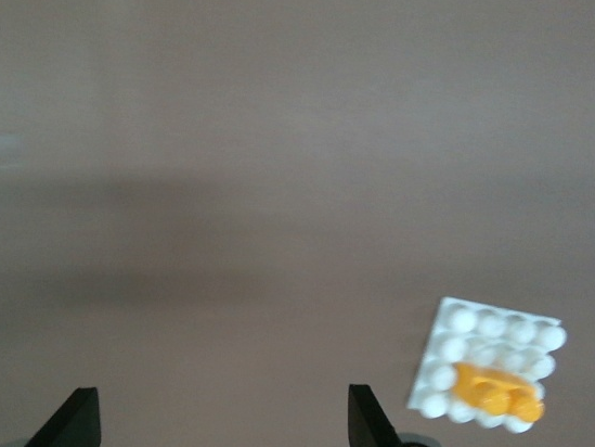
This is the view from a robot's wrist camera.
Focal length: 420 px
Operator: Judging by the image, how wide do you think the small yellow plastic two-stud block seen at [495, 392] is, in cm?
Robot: 4.5
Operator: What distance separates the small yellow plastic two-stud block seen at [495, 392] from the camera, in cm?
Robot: 38.6
